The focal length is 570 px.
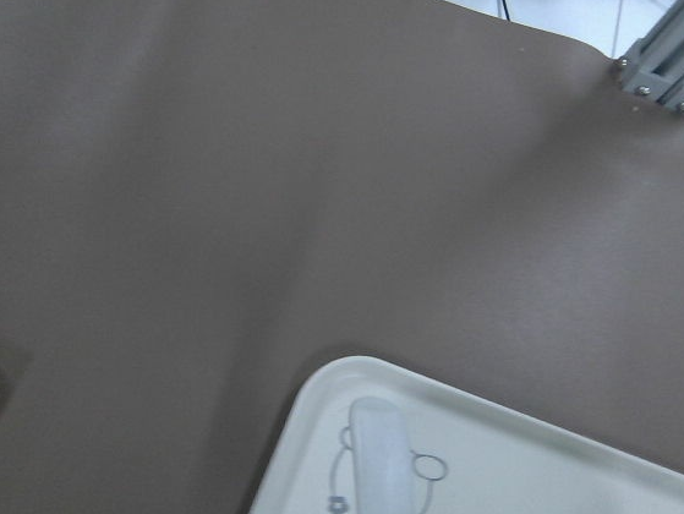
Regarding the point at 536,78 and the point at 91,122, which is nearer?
the point at 91,122

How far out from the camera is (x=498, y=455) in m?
0.309

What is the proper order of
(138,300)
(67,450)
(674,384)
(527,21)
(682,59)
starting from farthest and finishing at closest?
(527,21) > (682,59) > (674,384) > (138,300) > (67,450)

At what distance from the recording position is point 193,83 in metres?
0.374

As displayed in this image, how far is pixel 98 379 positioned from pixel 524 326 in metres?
0.241

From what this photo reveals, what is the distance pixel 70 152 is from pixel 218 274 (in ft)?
0.392

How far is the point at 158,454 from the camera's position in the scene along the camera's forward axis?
28.9 centimetres

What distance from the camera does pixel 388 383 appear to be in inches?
12.32

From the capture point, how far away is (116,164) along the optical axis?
0.346 m

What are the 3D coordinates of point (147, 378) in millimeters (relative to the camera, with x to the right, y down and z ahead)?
(-103, 64, 302)

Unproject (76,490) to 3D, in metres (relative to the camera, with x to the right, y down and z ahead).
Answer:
(-0.129, 0.114, 0.278)

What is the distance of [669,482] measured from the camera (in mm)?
312

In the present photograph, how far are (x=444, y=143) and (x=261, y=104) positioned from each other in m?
0.125

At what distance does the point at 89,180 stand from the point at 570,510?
0.329 m

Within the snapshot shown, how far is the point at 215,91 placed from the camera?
0.374 metres

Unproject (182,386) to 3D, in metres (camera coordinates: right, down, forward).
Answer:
(-0.084, 0.068, 0.303)

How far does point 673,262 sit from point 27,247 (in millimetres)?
397

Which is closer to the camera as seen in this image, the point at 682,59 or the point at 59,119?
the point at 59,119

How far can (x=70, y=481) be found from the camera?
0.916ft

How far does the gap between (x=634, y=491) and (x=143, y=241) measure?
308mm

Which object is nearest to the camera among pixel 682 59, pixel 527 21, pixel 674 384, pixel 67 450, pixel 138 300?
pixel 67 450

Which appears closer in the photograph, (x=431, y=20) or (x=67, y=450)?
(x=67, y=450)

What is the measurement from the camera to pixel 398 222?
35.5 cm
